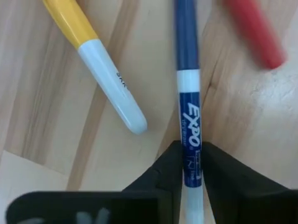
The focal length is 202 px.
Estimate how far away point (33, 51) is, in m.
0.09
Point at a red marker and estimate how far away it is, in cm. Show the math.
Location: (256, 31)
Edge pixels: (242, 37), (269, 22)
Size in pixels = √((269 - 242)² + (37 - 22)²) = 31 px
Physical size ≈ 1.2 cm
Distance = focal length × physical size / size in pixels = 202 × 1.2 / 31 = 7.8 cm
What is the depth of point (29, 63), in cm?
9.4
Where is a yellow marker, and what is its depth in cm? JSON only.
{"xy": [98, 62], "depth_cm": 8.3}
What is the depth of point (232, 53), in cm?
8.8
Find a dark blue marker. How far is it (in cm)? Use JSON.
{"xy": [187, 74], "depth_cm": 8.5}
